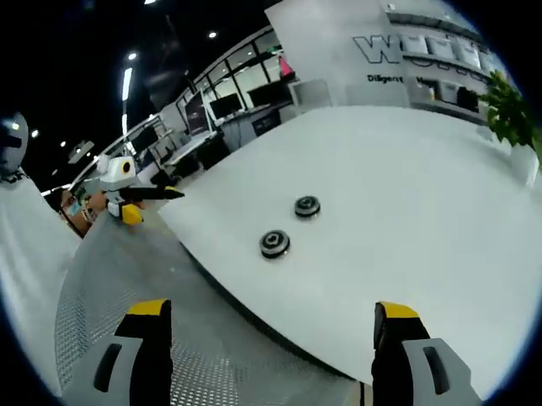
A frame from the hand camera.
### Depth order question: does the surface at (352, 348) come after the surface at (201, 266) going away from the camera? Answer in JSON.
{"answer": false}

### How distant is the surface at (357, 359) from the surface at (260, 351) (cm)? Answer in JSON.
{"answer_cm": 10.4}

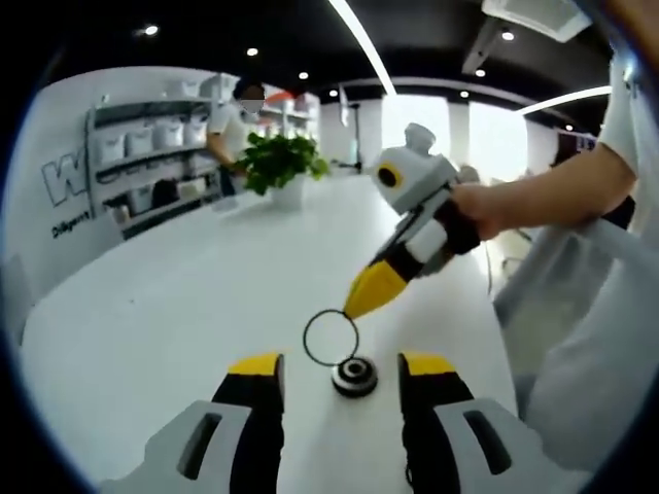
### Depth order question: does the surface at (186, 176) come after the surface at (296, 377) going away from the camera? Answer in JSON.
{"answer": true}

### How distant is the surface at (287, 131) from the surface at (193, 393) (cm)? Answer in JSON.
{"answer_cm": 387.1}

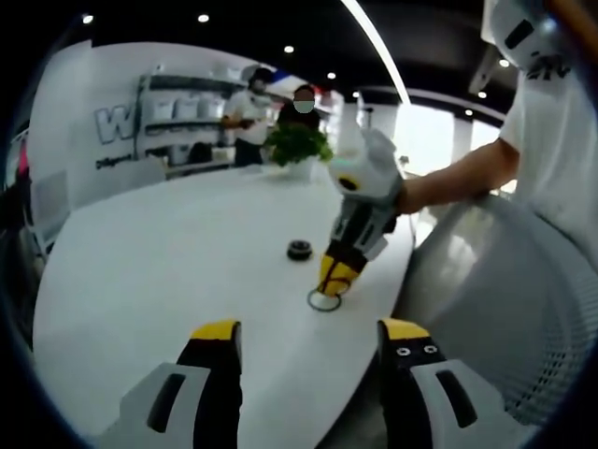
### Depth order question: does the surface at (348, 317) come after the surface at (243, 218) going away from the camera? Answer in JSON.
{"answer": false}

### How distant is the surface at (211, 136) from the surface at (236, 261) (cm)? Answer in JSON.
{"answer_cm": 284.8}

